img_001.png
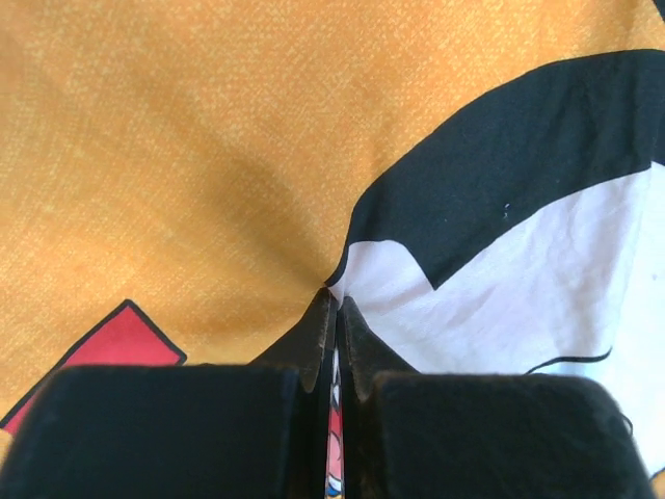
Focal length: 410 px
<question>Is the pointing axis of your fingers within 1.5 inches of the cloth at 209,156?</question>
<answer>No</answer>
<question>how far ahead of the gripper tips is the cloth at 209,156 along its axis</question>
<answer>0.6 inches</answer>
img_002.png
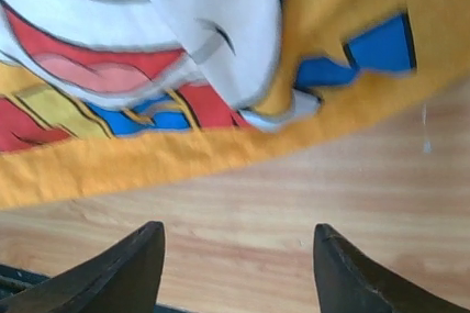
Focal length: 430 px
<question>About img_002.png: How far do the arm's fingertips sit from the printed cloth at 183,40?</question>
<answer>3.1 inches</answer>
